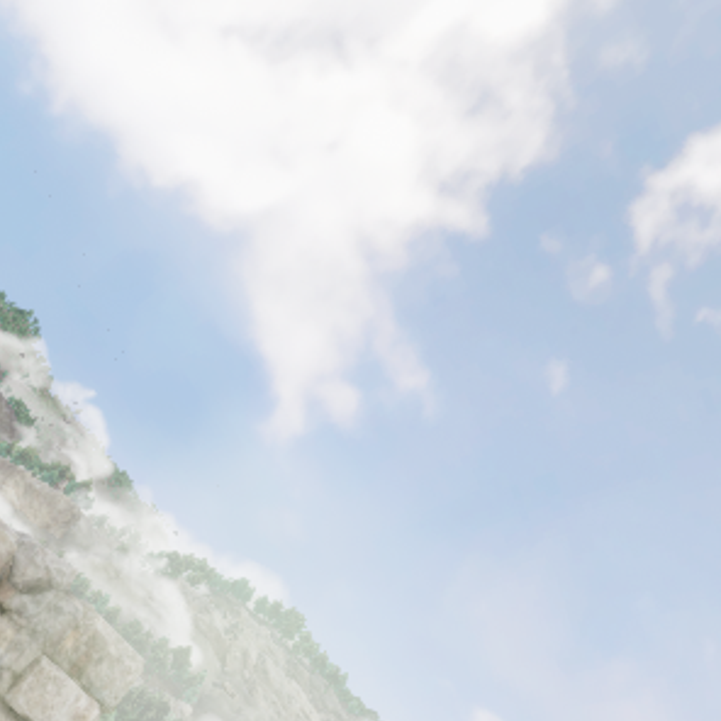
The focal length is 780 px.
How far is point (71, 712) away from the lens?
5259 millimetres

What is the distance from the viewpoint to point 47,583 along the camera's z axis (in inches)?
203

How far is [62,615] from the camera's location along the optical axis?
530cm

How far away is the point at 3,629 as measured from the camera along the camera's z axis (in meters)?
5.00

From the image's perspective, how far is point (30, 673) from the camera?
5063mm
